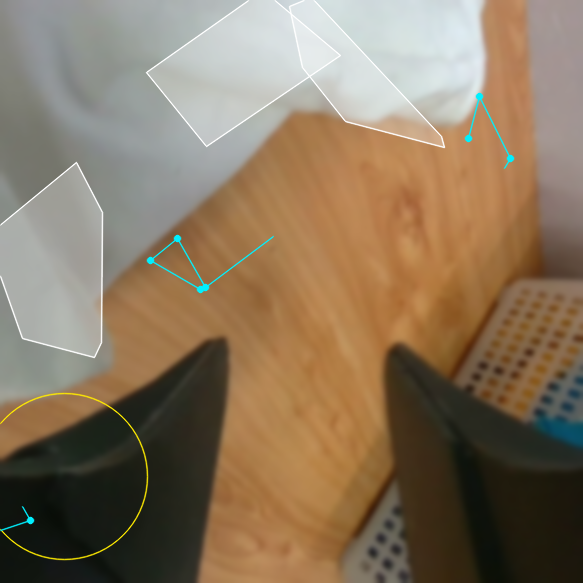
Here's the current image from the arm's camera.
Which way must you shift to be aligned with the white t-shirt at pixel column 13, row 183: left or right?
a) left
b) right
a)
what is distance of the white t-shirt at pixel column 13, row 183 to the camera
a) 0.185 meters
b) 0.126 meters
b)
